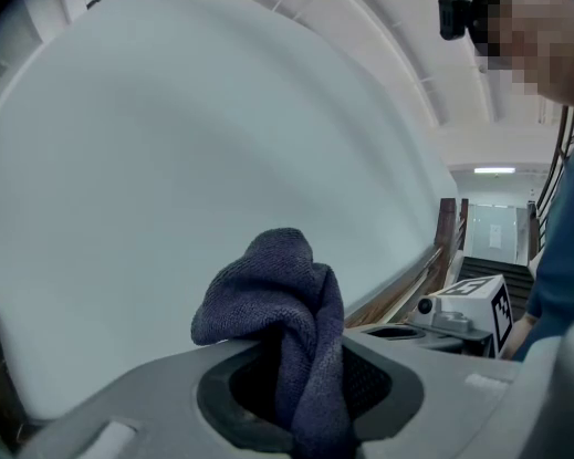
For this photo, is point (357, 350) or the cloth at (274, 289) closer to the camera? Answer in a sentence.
Checking point (357, 350) against the cloth at (274, 289), the one with less depth is point (357, 350).
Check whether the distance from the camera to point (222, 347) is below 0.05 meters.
No
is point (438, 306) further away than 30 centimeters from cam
No
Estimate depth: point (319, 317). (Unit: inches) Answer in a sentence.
Point (319, 317) lies at roughly 3.1 inches from the camera.
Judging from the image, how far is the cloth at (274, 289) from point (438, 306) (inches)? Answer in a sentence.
Between the cloth at (274, 289) and point (438, 306), the distance is 6.9 inches.
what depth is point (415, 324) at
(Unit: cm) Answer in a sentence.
Point (415, 324) lies at roughly 13.5 centimeters from the camera.
